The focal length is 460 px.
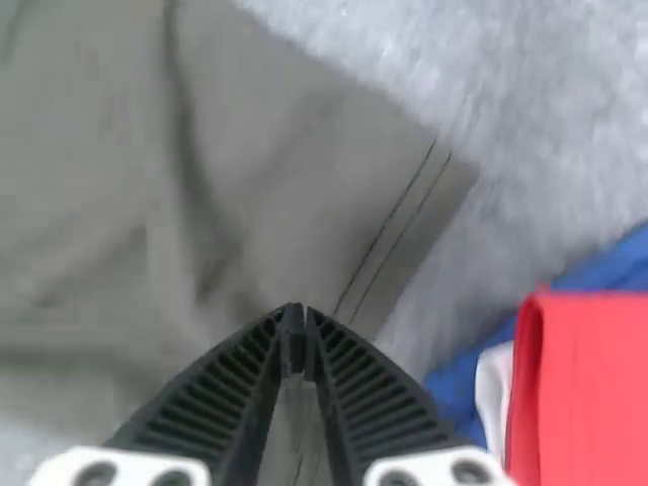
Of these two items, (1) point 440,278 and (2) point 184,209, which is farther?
(1) point 440,278

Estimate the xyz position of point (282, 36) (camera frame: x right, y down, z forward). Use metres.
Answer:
(-0.018, -0.073, 0.161)

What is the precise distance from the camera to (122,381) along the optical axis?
166 millimetres

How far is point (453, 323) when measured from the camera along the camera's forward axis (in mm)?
189

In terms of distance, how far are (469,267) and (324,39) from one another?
10.4 centimetres

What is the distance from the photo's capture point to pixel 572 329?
14.7cm

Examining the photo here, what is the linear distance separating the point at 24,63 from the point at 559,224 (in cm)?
20.6

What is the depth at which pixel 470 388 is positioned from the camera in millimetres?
177

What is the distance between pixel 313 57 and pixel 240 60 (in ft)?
0.09

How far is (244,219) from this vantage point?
0.546 ft

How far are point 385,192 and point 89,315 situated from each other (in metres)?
0.12

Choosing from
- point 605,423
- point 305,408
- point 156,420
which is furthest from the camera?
point 305,408

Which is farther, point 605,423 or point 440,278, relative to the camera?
point 440,278

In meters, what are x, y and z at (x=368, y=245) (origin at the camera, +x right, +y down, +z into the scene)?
(0.013, 0.001, 0.177)

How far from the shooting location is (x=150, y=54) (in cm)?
15.4

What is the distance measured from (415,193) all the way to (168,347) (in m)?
0.11

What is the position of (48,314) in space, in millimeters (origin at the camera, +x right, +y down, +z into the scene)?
(-99, 24, 158)

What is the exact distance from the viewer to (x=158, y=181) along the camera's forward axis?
159 mm

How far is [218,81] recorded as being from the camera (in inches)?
6.26

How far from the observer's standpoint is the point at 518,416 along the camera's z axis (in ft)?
0.51

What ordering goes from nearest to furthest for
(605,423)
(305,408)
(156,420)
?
1. (156,420)
2. (605,423)
3. (305,408)

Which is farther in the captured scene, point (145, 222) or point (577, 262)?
point (577, 262)

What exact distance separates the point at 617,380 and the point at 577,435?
0.02 m
